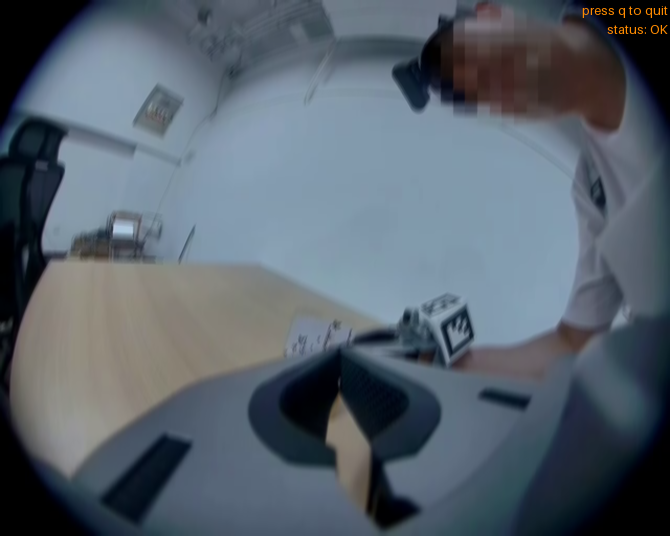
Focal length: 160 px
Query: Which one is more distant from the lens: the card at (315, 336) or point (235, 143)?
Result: point (235, 143)
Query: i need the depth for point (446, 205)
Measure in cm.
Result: 63.2
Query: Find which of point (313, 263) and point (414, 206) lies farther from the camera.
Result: point (313, 263)
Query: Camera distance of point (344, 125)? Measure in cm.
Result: 74.4
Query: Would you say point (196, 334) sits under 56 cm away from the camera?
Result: yes
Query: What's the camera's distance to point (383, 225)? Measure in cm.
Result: 72.4
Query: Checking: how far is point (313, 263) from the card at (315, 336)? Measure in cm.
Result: 64.5
